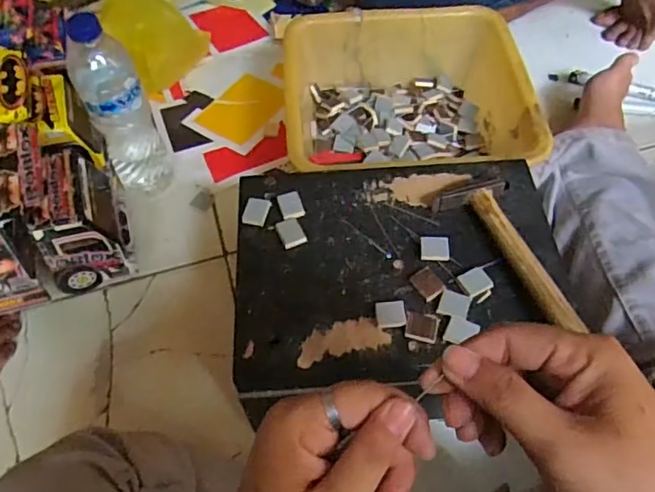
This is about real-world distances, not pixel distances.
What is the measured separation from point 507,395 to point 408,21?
602 millimetres

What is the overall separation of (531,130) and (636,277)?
0.184 meters

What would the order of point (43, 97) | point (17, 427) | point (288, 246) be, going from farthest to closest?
point (43, 97) > point (17, 427) > point (288, 246)

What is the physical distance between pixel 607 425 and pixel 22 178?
1.613 feet

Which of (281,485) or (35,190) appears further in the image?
(35,190)

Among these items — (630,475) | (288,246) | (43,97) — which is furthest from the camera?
(43,97)

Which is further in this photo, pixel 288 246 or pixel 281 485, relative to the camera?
pixel 288 246

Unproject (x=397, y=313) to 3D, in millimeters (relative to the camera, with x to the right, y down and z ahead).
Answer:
(56, 53, 430)

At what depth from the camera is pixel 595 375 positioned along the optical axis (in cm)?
20.5

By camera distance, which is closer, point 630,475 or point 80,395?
point 630,475

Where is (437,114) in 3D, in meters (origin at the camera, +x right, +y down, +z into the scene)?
(0.142, -0.170, 0.704)

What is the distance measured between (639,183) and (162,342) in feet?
1.748

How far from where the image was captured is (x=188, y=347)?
22.06 inches

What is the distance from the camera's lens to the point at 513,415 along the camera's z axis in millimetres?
203

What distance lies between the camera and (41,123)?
0.575 m

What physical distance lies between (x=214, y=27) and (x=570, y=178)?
59.7cm

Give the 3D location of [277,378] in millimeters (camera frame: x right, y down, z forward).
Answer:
(-38, 100, 410)

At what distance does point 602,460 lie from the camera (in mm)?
190

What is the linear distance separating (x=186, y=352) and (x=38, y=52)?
397 mm

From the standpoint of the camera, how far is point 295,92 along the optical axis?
1.984 feet

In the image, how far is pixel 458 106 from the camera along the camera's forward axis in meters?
0.717

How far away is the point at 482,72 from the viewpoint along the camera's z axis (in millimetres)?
689

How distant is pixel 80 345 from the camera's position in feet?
1.877
